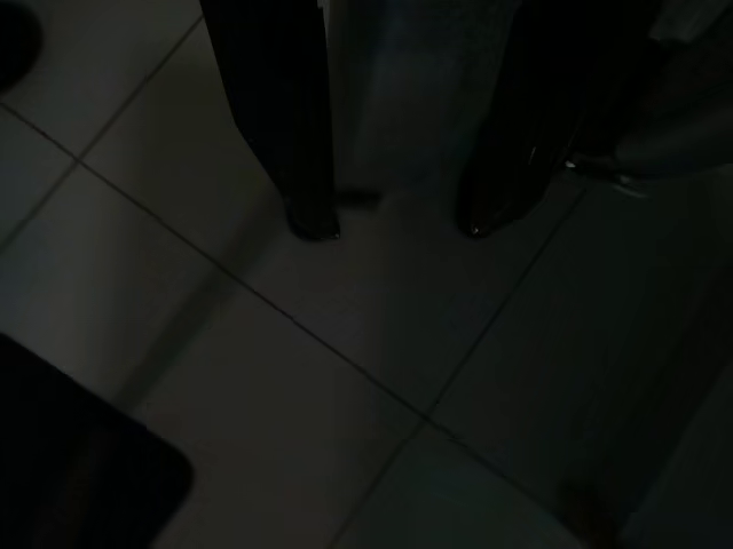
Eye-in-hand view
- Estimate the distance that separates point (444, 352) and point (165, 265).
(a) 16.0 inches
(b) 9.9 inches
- a
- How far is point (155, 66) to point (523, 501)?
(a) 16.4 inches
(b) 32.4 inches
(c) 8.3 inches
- b
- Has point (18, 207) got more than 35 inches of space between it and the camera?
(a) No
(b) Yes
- a
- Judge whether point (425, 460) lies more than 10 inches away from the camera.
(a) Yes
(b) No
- a
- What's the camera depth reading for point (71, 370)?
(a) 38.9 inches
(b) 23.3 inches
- b
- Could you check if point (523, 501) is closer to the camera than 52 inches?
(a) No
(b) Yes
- b
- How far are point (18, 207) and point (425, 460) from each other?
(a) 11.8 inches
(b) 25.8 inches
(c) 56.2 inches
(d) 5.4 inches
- b
